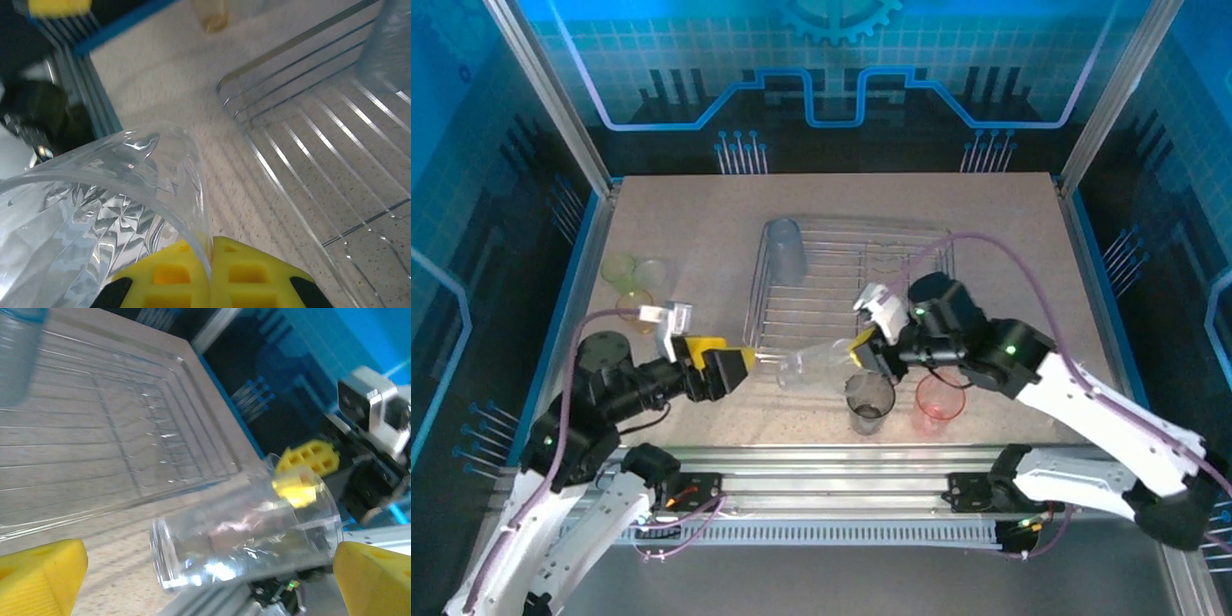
How much distance separates the camera from the dish rack at <320, 148>?
A: 353 mm
B: 205 mm
A
How much distance separates the camera from point <345, 61>?
A: 203 mm
B: 404 mm
B
How much distance separates the camera from point <308, 92>?
A: 862 mm
B: 396 mm
C: 182 mm
B
How much distance separates the camera from point <372, 111>?
A: 778 mm
B: 358 mm
B
How much distance separates the camera from point <18, 159>?
A: 709 mm
B: 495 mm
B
How much distance separates the camera from point <77, 22>?
A: 590 mm
B: 1148 mm
C: 303 mm
D: 2234 mm
A
what is distance of point <324, 202> to the camera
A: 196 mm
B: 120 mm
C: 322 mm
C
Give me the range from the camera to point <363, 68>.
A: 633 mm
B: 360 mm
B
